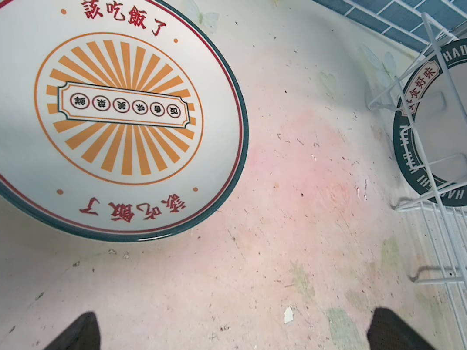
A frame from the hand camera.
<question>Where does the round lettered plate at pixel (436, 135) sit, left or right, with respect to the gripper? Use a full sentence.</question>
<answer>To bring the tool in line with the round lettered plate at pixel (436, 135), nudge it right.</answer>
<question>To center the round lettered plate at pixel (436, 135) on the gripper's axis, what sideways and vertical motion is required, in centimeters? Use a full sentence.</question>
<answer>The in-plane displacement from the gripper axis to the round lettered plate at pixel (436, 135) amounts to 26.1 cm right and 5.9 cm down.</answer>
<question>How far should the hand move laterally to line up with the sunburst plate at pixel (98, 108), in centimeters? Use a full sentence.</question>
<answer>The side-to-side move that centers the gripper on the sunburst plate at pixel (98, 108) is 10.0 cm left.</answer>
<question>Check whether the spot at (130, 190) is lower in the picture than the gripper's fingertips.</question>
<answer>No.</answer>
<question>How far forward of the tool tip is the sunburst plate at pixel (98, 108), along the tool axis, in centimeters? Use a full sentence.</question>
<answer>The forward distance from the fingertips along the gripper's axis to the sunburst plate at pixel (98, 108) is 15.3 cm.</answer>
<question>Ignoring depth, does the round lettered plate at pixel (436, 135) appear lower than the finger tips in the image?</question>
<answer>No.</answer>
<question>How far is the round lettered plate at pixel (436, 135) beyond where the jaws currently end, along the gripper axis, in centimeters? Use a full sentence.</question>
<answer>In the gripper's forward direction, the gap from the tips to the round lettered plate at pixel (436, 135) measures 27.7 cm.</answer>
